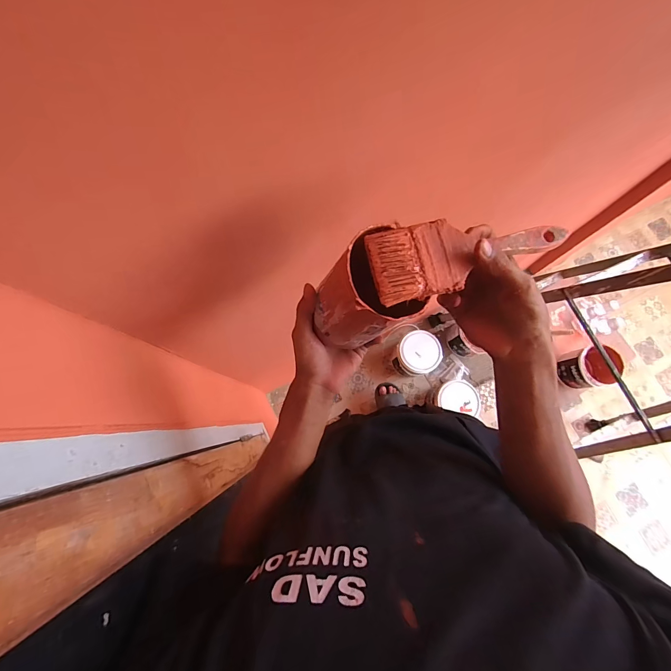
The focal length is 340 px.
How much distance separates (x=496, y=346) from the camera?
0.343 metres

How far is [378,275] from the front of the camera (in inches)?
11.54

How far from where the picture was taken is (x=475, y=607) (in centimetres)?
20.3

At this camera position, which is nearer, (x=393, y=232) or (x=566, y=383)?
(x=393, y=232)

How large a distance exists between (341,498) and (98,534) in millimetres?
193

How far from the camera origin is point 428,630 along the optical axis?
0.622 feet

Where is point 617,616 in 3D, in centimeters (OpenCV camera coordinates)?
(16.6, 16.6, 20.1)

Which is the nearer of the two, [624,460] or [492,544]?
[492,544]

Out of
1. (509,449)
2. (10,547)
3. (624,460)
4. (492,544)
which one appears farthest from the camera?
(624,460)

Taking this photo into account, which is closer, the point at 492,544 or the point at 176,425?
the point at 492,544

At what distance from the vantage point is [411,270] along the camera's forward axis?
29.2cm

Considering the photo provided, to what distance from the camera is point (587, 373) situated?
4.645 feet

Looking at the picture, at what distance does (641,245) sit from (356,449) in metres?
2.130

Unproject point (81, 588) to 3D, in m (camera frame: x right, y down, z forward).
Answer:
(-0.170, 0.169, 0.229)

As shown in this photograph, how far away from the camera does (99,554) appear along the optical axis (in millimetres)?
252

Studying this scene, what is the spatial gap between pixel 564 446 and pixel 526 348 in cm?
11.9

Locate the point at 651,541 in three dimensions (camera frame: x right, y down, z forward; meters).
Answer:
(1.316, 0.858, 1.420)

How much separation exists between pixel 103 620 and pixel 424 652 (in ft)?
0.742

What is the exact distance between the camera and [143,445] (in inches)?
14.67

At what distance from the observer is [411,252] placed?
297 mm

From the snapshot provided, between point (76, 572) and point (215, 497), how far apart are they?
291mm

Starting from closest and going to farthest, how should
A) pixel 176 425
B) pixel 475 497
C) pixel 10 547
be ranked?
pixel 10 547 < pixel 475 497 < pixel 176 425

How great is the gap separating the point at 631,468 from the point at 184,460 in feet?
6.073
